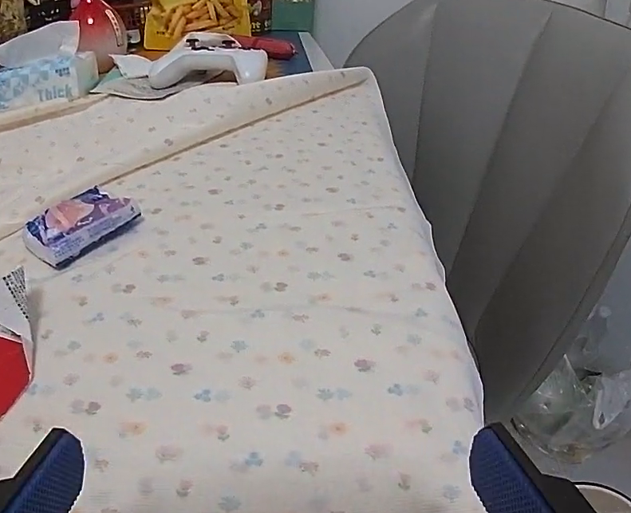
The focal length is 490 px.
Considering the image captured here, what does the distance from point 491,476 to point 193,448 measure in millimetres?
137

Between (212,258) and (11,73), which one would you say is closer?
(212,258)

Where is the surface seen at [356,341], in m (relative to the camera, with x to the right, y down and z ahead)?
(0.021, 0.043, 0.249)

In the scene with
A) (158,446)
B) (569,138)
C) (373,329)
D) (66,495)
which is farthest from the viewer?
(569,138)

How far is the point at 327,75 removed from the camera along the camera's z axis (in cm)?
54.9

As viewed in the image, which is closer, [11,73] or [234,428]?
[234,428]

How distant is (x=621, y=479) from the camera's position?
0.902 m

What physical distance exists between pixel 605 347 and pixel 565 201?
793 millimetres

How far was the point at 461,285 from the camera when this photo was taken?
67.7 centimetres

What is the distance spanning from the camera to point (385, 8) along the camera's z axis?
97.8 cm

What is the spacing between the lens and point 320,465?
19.0cm

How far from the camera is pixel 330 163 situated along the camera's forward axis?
16.35 inches

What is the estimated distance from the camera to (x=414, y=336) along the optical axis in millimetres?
253

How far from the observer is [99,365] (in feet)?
0.742

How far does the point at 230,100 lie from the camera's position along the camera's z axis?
1.523 ft

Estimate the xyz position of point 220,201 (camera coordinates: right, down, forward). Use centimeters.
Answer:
(-7.0, -4.1, 35.8)

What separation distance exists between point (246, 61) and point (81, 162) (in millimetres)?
255

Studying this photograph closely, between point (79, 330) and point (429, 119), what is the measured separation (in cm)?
56.5

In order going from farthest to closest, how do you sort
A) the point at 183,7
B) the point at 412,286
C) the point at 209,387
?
the point at 183,7 > the point at 412,286 > the point at 209,387

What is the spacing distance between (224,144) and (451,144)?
13.69 inches

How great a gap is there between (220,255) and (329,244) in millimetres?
70

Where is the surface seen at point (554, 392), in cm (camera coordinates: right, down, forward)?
(52.1, 28.1, 94.0)

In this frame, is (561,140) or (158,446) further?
(561,140)
